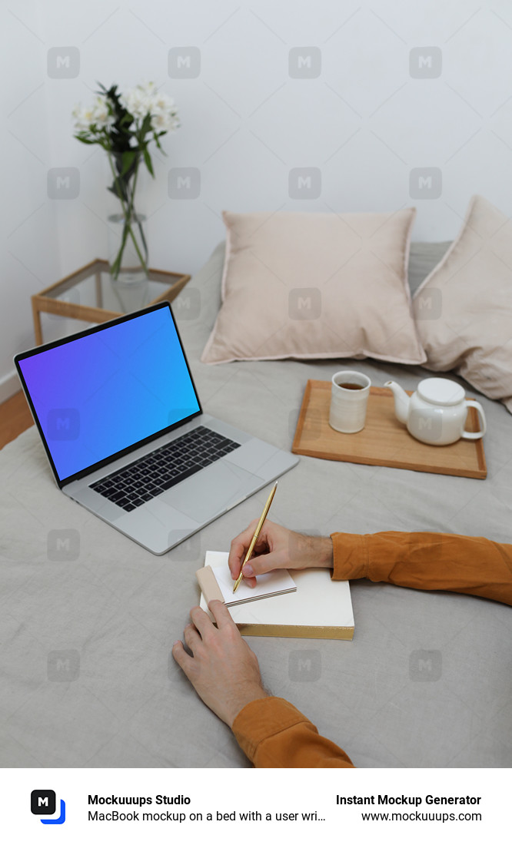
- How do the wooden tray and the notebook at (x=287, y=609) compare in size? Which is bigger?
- the wooden tray
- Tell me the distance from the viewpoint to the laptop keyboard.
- 5.5 feet
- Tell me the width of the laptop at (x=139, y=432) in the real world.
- 1.0 feet
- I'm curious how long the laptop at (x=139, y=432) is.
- 1.4 feet
